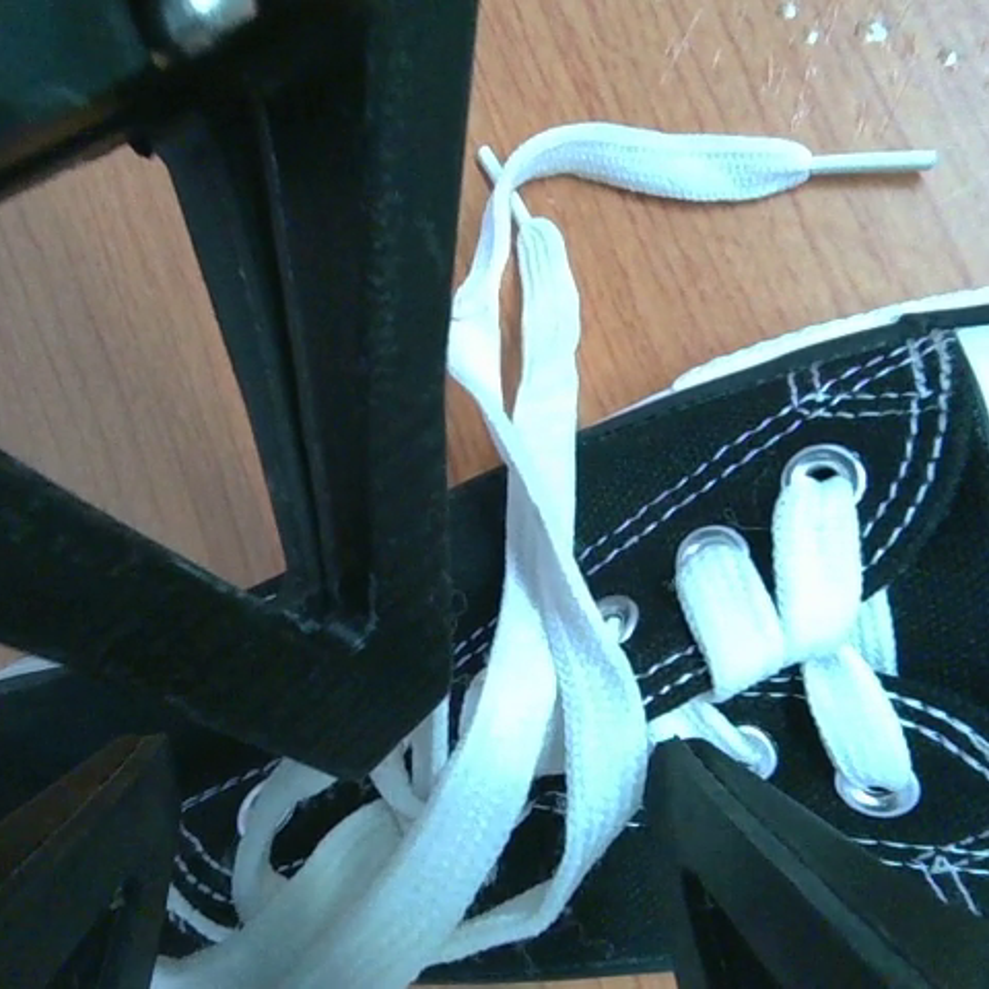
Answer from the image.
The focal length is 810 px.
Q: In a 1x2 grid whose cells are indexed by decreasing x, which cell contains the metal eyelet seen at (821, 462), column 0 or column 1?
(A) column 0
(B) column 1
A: A
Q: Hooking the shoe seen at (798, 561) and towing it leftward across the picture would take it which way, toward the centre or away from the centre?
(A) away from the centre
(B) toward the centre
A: B
